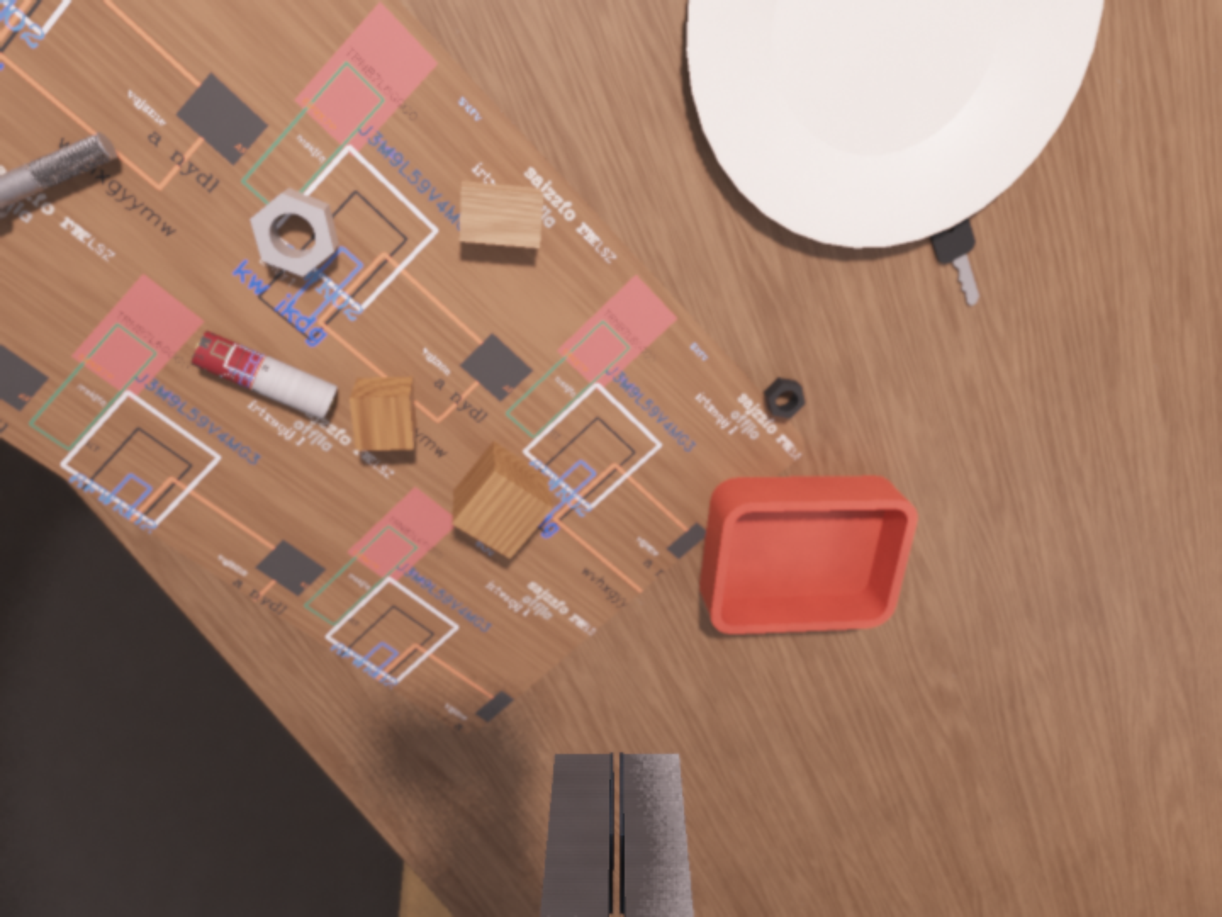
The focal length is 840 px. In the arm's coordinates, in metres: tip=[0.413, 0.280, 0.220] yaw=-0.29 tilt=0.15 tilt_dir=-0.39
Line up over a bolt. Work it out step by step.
Bolt: pixel (55, 168)
Where the gripper would land: (524, 308)
Error right in the picture ~ -0.196 m
Error up in the picture ~ 0.074 m
Picture right, in the arm's axes = (cos(yaw), sin(yaw)) = (cos(-0.29), sin(-0.29)) = (0.958, -0.286)
Picture up, in the arm's axes = (-sin(yaw), cos(yaw)) = (0.286, 0.958)
Move = error right * picture right + error up * picture up = -0.196 * (0.958, -0.286) + 0.074 * (0.286, 0.958) = (-0.167, 0.127) m
New position = tip + move = (0.413, 0.280) + (-0.167, 0.127) = (0.246, 0.407) m
Distance to move = sqrt((-0.167)**2 + 0.127**2) = 0.210 m
Lined up to begin with (within 0.02 m)? 0.210 >= 0.02, so no
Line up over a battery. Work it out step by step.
Battery: pixel (263, 374)
Where the gripper would land: (524, 308)
Error right in the picture ~ -0.127 m
Error up in the picture ~ -0.021 m
Picture right, in the arm's axes = (cos(yaw), sin(yaw)) = (cos(-0.29), sin(-0.29)) = (0.958, -0.286)
Picture up, in the arm's axes = (-sin(yaw), cos(yaw)) = (0.286, 0.958)
Move = error right * picture right + error up * picture up = -0.127 * (0.958, -0.286) + (-0.021) * (0.286, 0.958) = (-0.128, 0.016) m
New position = tip + move = (0.413, 0.280) + (-0.128, 0.016) = (0.285, 0.296) m
Distance to move = sqrt((-0.128)**2 + 0.016**2) = 0.129 m
Lined up to begin with (within 0.02 m)? 0.129 >= 0.02, so no
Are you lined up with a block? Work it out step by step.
Block: pixel (501, 214)
Where the gripper would land: (524, 308)
Error right in the picture ~ -0.010 m
Error up in the picture ~ 0.050 m
Picture right, in the arm's axes = (cos(yaw), sin(yaw)) = (cos(-0.29), sin(-0.29)) = (0.958, -0.286)
Picture up, in the arm's axes = (-sin(yaw), cos(yaw)) = (0.286, 0.958)
Move = error right * picture right + error up * picture up = -0.010 * (0.958, -0.286) + 0.050 * (0.286, 0.958) = (0.005, 0.051) m
New position = tip + move = (0.413, 0.280) + (0.005, 0.051) = (0.418, 0.331) m
Distance to move = sqrt(0.005**2 + 0.051**2) = 0.051 m
Lined up (within 0.02 m)? 0.051 >= 0.02, so no
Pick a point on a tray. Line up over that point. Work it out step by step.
Tray: pixel (805, 552)
Where the gripper would land: (524, 308)
Error right in the picture ~ 0.163 m
Error up in the picture ~ -0.159 m
Picture right, in the arm's axes = (cos(yaw), sin(yaw)) = (cos(-0.29), sin(-0.29)) = (0.958, -0.286)
Picture up, in the arm's axes = (-sin(yaw), cos(yaw)) = (0.286, 0.958)
Move = error right * picture right + error up * picture up = 0.163 * (0.958, -0.286) + (-0.159) * (0.286, 0.958) = (0.111, -0.199) m
New position = tip + move = (0.413, 0.280) + (0.111, -0.199) = (0.524, 0.081) m
Distance to move = sqrt(0.111**2 + (-0.199)**2) = 0.228 m
Lined up to begin with (within 0.02 m)? 0.228 >= 0.02, so no
